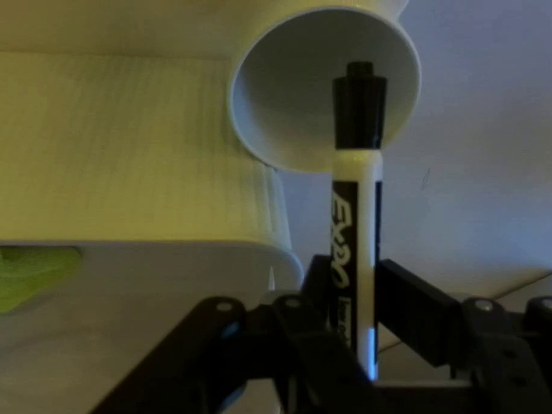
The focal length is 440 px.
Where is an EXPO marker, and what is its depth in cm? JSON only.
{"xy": [358, 218], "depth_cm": 14.5}
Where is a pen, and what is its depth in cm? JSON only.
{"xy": [358, 167], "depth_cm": 14.3}
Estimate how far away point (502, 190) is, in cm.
39.1
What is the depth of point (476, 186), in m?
0.39
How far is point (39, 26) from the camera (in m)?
0.27
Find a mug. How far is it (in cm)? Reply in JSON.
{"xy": [270, 103], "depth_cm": 23.8}
